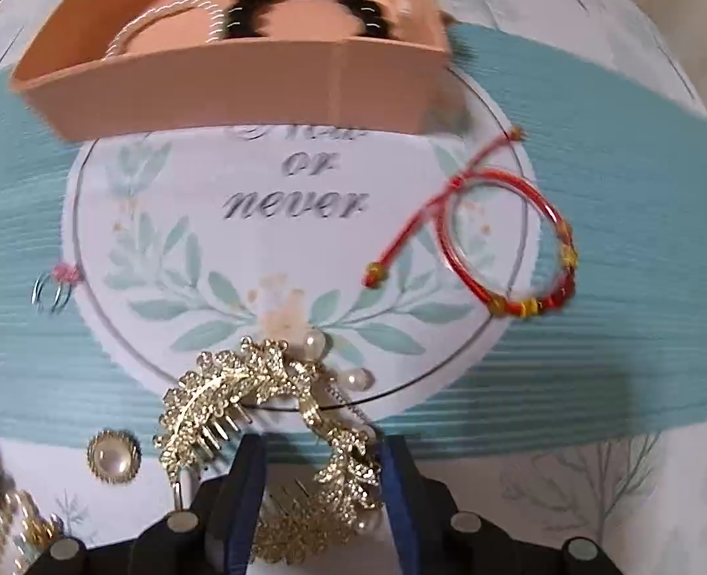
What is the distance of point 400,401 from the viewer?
12.8 cm

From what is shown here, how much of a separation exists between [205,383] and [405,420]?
0.218ft

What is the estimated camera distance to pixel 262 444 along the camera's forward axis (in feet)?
0.358

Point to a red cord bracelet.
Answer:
(512, 244)

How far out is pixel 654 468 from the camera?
0.427ft

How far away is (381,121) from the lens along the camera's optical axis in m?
0.148

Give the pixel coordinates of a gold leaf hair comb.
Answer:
[232,378]

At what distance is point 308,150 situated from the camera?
153mm

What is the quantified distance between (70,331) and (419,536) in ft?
0.444

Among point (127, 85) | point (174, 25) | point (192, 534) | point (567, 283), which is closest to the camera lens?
point (192, 534)

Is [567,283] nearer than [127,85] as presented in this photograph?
No

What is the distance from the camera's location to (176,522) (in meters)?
0.066

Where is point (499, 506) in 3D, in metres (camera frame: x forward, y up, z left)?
(0.121, -0.076, -0.054)

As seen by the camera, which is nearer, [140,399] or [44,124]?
[140,399]

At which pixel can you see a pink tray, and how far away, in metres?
(256,87), 0.128 metres

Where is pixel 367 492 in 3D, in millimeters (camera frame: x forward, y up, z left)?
(114, -64, -5)

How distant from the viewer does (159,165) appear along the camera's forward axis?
0.476ft

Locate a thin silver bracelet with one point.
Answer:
[164, 24]

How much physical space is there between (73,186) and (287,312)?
11.2 centimetres

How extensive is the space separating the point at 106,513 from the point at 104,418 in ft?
0.115

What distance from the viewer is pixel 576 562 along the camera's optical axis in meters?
0.056

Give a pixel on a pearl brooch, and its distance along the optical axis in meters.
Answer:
(113, 456), 0.111 meters

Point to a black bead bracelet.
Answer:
(302, 4)
